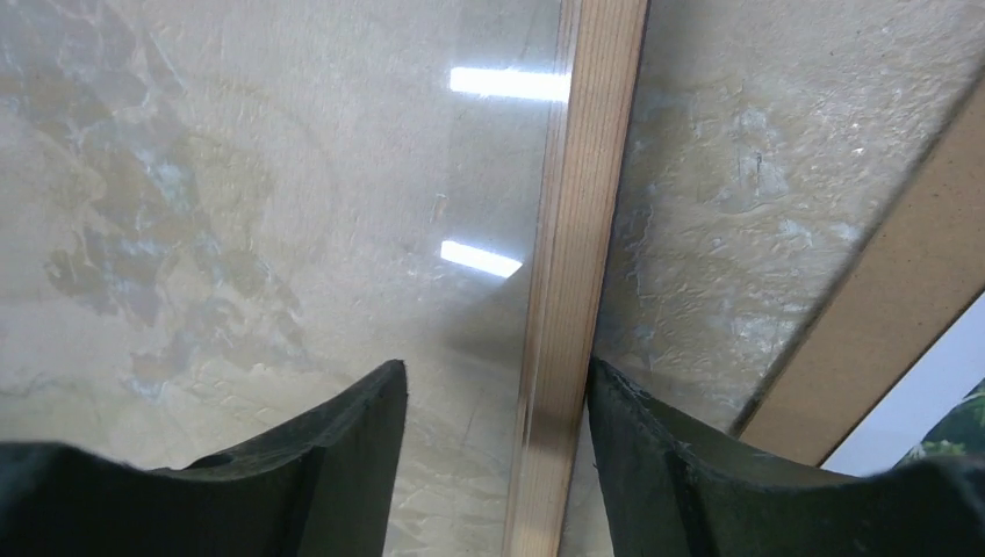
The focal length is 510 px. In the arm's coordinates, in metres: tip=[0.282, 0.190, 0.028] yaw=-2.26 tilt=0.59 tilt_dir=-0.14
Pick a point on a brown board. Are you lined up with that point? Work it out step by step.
Brown board: pixel (911, 284)
Where the gripper would land: (508, 357)
Offset right in the image ~ 0.099 m
Offset up in the image ~ 0.035 m
Image right, in the arm's axes = (cos(yaw), sin(yaw)) = (cos(-2.26), sin(-2.26)) = (-0.636, -0.772)
Image up, in the arm's axes = (-sin(yaw), cos(yaw)) = (0.772, -0.636)
Move = offset right * image right + offset up * image up = 0.099 * (-0.636, -0.772) + 0.035 * (0.772, -0.636) = (-0.036, -0.099) m
New position = tip + move = (0.282, 0.190) + (-0.036, -0.099) = (0.246, 0.091) m
Length of the move = sqrt((-0.036)**2 + (-0.099)**2) = 0.105 m
Lined up (within 0.02 m)? 0.105 >= 0.02, so no
